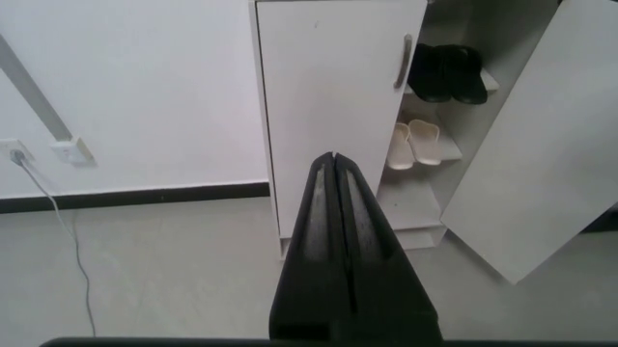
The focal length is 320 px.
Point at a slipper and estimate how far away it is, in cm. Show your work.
Location: (423, 130)
Endpoints: (410, 143), (438, 141)
Size in pixels = √((438 - 410)² + (143 - 141)²) = 28 px
True size ≈ 7.6 cm
Distance = focal length × true size / size in pixels = 320 × 7.6 / 28 = 86.9 cm
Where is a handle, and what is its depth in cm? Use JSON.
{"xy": [398, 83], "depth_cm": 51.9}
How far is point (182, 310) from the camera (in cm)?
87.7
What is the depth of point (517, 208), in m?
0.682
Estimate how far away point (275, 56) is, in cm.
46.6
